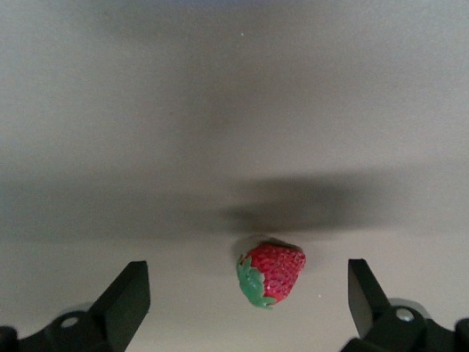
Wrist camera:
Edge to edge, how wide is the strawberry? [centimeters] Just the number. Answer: 3.8
